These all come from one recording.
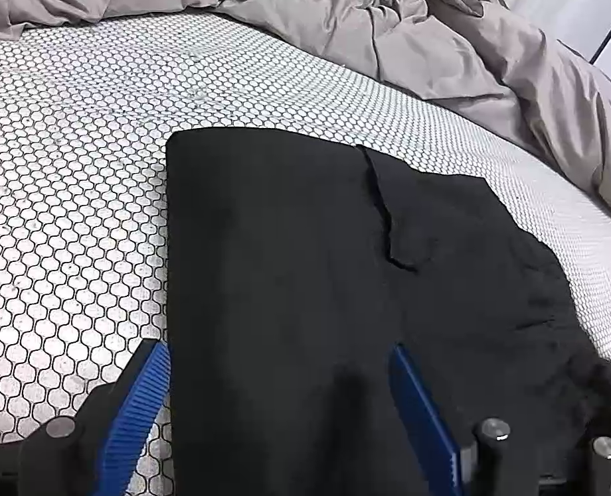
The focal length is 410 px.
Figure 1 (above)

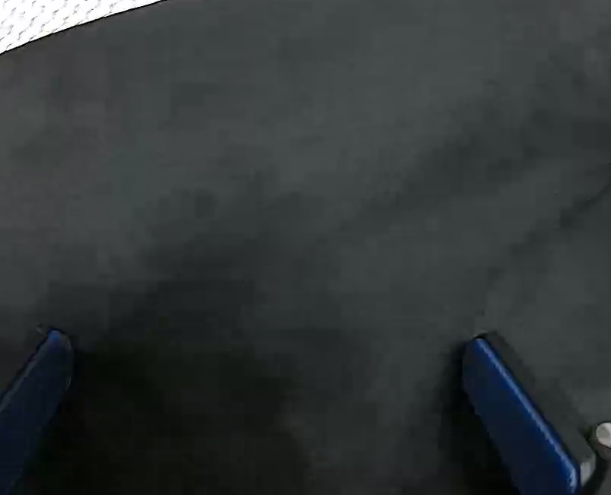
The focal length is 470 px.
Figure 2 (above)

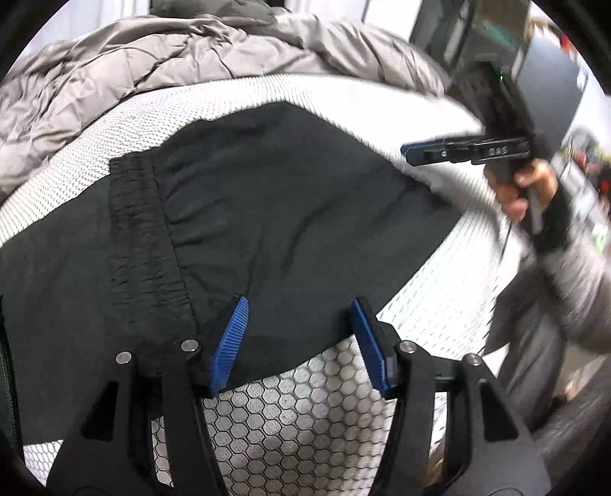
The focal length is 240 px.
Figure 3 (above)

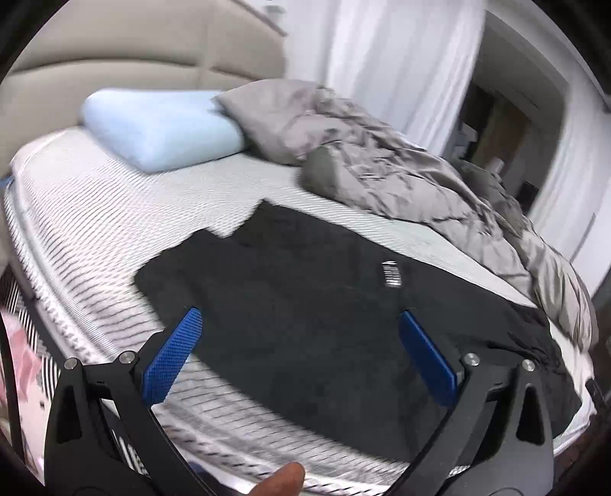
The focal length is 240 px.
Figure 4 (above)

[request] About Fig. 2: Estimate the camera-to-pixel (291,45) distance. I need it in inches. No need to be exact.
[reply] 6 inches
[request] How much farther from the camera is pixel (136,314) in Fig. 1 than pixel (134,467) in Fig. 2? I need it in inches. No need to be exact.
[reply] 4 inches
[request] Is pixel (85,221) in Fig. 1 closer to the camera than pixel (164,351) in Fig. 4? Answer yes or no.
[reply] no
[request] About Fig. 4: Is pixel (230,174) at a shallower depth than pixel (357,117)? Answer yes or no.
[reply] yes
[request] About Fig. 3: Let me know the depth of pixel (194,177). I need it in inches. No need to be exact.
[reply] 7 inches
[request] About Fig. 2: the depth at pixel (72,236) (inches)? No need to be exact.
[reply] 5 inches
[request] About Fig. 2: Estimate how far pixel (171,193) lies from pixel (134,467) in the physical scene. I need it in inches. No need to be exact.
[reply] 3 inches
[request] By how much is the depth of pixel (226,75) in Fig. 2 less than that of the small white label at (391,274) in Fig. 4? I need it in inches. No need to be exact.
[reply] 11 inches
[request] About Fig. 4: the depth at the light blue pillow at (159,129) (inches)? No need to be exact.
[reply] 16 inches
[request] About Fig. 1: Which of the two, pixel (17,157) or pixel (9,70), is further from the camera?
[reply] pixel (9,70)
